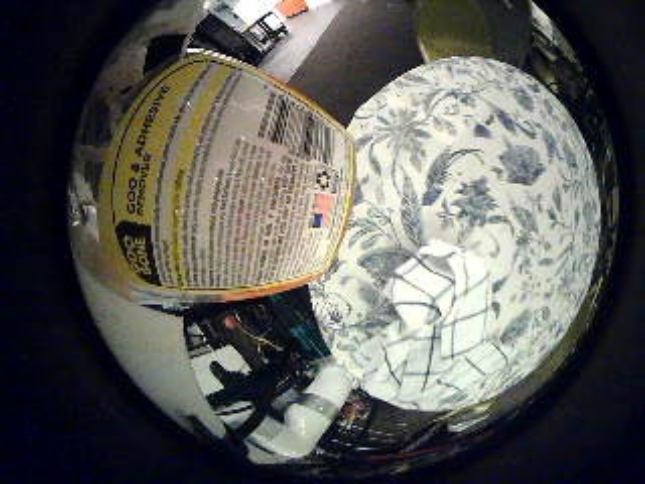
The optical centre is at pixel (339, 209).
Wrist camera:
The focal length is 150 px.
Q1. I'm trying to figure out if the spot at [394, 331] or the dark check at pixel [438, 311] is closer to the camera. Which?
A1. dark check at pixel [438, 311]

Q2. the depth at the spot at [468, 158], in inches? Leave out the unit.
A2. 7.9

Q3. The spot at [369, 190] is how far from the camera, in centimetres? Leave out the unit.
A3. 25.4

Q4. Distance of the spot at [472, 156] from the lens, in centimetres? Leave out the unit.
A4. 19.7

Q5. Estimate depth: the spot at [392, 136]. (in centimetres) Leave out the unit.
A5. 25.0

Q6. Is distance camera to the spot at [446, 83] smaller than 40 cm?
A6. Yes.

